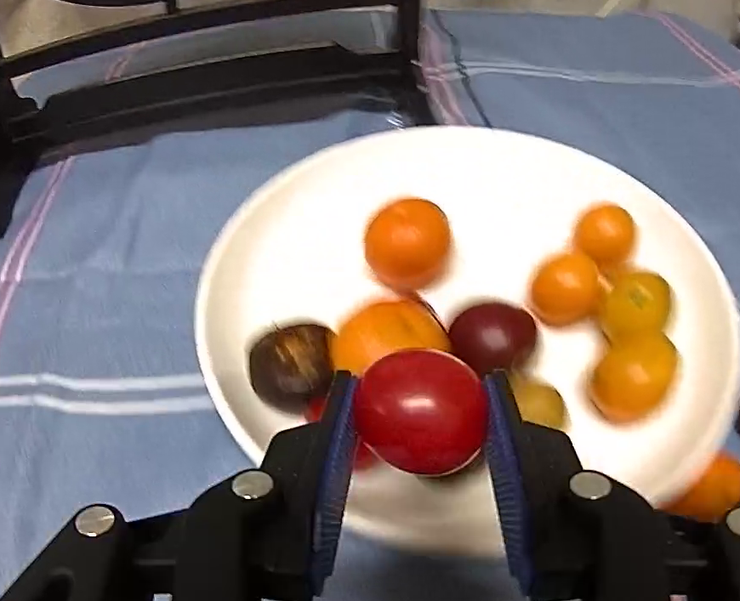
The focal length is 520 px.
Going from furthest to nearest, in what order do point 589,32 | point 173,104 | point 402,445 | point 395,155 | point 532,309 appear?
point 589,32 → point 173,104 → point 395,155 → point 532,309 → point 402,445

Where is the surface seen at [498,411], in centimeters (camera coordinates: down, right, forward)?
(2.3, 2.6, 10.3)

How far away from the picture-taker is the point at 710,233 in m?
0.29

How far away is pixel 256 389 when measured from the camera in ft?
0.68

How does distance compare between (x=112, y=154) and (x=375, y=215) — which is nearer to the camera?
(x=375, y=215)

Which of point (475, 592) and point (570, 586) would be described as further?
point (475, 592)

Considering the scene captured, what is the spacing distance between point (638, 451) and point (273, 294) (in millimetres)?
186

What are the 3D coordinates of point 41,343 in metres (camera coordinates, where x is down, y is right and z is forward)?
(0.027, -0.187, 0.254)

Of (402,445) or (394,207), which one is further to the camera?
(394,207)

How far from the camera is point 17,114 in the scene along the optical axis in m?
0.34

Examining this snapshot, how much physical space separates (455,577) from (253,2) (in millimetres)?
356

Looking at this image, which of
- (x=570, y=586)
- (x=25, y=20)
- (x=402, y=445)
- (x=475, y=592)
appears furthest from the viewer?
(x=25, y=20)

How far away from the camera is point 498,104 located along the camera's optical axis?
0.41m

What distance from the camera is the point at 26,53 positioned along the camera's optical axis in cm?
30.3

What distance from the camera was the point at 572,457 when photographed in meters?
0.09

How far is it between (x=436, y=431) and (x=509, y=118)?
13.65 inches

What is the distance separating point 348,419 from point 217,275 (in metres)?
0.15

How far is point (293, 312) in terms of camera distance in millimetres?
257

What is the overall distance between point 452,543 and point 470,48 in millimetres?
467

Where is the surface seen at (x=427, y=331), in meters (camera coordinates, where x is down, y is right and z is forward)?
(0.011, 0.020, 0.183)

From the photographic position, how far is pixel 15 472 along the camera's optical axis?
8.00 inches

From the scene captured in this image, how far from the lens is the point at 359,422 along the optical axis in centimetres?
11.5

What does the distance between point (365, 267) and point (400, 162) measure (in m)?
0.08
